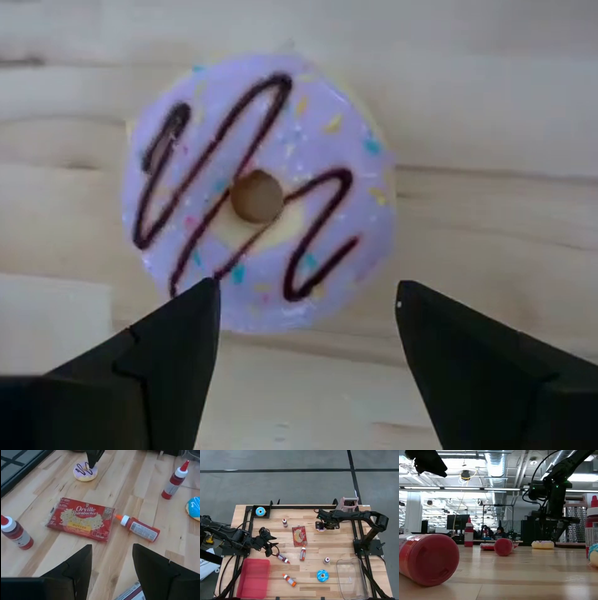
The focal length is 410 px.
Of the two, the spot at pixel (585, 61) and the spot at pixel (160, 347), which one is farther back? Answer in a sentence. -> Of the two, the spot at pixel (585, 61) and the spot at pixel (160, 347), the farther is the spot at pixel (585, 61).
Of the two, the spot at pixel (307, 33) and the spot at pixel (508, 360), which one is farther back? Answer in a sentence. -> Of the two, the spot at pixel (307, 33) and the spot at pixel (508, 360), the farther is the spot at pixel (307, 33).
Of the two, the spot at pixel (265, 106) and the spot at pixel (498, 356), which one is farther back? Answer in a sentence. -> Of the two, the spot at pixel (265, 106) and the spot at pixel (498, 356), the farther is the spot at pixel (265, 106).
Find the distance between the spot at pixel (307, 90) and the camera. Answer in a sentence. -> The z-distance from the camera to the spot at pixel (307, 90) is 105 mm.
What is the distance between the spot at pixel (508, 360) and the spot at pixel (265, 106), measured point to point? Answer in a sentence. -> The spot at pixel (508, 360) and the spot at pixel (265, 106) sit about 77 mm from each other.
